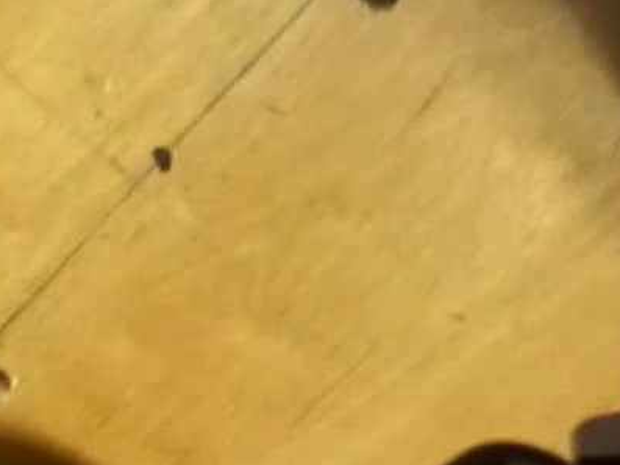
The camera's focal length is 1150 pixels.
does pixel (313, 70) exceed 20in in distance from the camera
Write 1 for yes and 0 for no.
0

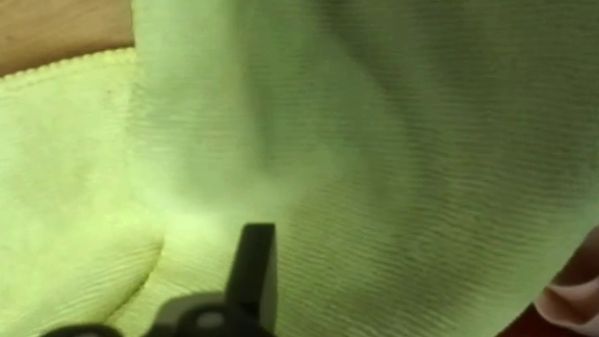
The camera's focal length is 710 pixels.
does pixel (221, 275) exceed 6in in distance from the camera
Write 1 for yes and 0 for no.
1

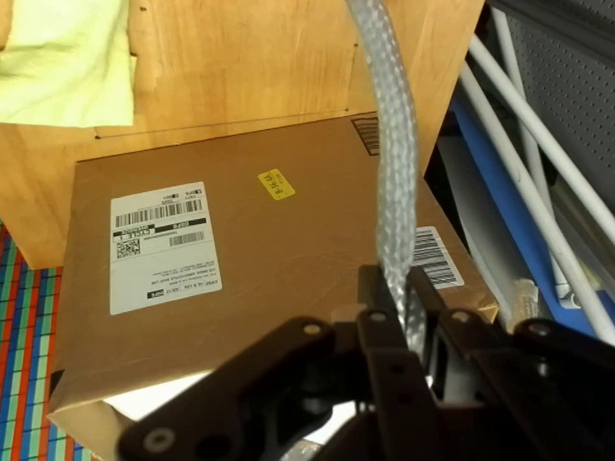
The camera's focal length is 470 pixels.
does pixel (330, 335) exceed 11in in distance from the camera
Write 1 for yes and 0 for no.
0

